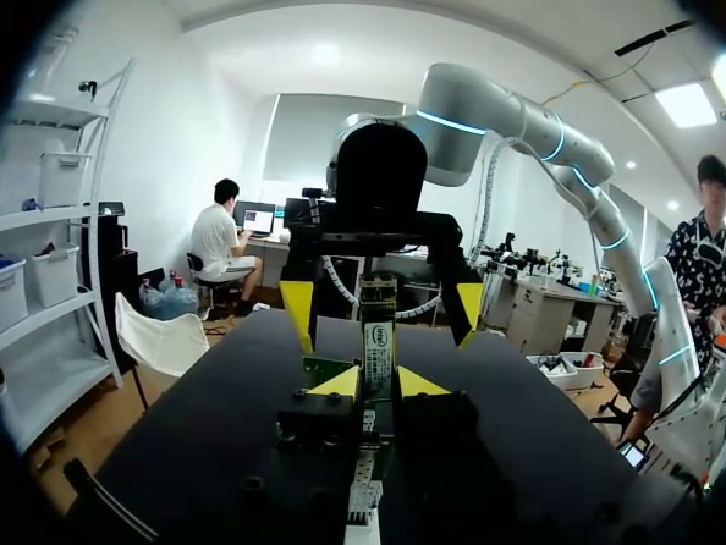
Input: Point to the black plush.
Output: This photo doesn't show any black plush.
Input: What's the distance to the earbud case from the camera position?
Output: I can't find the earbud case in this picture.
